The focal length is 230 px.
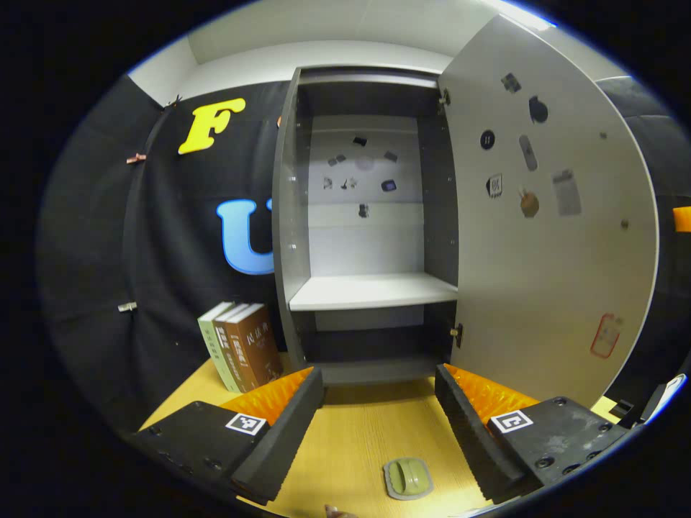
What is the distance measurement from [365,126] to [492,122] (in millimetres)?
507

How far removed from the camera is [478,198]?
34.9cm

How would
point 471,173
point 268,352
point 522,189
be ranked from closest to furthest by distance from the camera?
point 522,189 < point 471,173 < point 268,352

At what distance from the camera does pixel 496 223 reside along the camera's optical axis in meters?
0.306

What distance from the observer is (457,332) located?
1.379 feet

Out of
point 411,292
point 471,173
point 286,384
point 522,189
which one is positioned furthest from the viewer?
point 411,292

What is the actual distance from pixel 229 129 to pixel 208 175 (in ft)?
0.811

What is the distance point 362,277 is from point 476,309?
36.8 centimetres

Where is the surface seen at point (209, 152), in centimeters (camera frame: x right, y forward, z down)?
(-58.6, 73.9, -49.7)

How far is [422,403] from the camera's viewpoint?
1.449ft

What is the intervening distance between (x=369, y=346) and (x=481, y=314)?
0.323m

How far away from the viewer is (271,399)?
98 millimetres

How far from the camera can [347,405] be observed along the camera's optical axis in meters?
0.474

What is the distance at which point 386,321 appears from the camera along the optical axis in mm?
682

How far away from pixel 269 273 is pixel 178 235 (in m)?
0.434

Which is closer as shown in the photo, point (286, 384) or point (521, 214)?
point (286, 384)

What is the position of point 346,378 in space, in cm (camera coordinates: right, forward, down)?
(-0.5, 43.5, 29.0)

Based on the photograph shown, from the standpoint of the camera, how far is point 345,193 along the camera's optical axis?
689 millimetres

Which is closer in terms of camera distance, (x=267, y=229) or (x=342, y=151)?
(x=342, y=151)

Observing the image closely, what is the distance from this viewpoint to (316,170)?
67.2cm

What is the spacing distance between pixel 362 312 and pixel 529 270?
0.514m

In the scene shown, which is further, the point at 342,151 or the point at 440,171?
the point at 342,151

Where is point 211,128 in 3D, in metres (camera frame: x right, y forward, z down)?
(-0.609, 0.724, -0.637)
